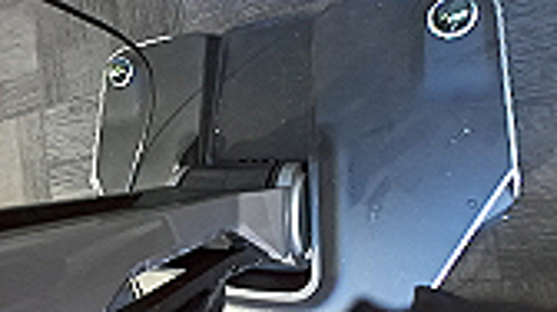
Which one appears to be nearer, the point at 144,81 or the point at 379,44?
the point at 379,44

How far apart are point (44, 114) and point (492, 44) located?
1.241 meters

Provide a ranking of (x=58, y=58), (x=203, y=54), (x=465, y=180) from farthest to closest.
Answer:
1. (x=58, y=58)
2. (x=203, y=54)
3. (x=465, y=180)

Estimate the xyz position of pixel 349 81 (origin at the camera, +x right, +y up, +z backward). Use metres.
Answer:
(0.111, 0.108, -0.404)

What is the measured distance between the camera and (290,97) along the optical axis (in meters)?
0.462

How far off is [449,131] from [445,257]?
0.151m

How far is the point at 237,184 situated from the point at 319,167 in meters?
0.122

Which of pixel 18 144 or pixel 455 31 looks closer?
pixel 455 31

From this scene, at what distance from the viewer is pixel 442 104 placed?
14.25 inches

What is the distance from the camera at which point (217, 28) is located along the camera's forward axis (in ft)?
2.564

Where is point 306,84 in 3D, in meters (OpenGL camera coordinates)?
(0.057, 0.117, -0.458)

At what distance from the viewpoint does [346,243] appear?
1.226 ft

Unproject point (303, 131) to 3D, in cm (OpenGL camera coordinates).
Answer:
(5.0, 4.2, -44.2)

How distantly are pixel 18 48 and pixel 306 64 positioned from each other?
46.12 inches

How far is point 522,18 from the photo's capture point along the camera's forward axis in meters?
0.569

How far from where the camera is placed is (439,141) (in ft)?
1.176

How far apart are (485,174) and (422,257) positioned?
12.2cm

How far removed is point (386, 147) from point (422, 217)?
96 mm

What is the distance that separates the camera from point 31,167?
1.023 meters

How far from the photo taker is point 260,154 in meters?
0.457

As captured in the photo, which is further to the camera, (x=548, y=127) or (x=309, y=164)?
(x=548, y=127)

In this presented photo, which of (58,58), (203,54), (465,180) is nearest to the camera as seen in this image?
(465,180)

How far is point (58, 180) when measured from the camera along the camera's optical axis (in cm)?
97.6
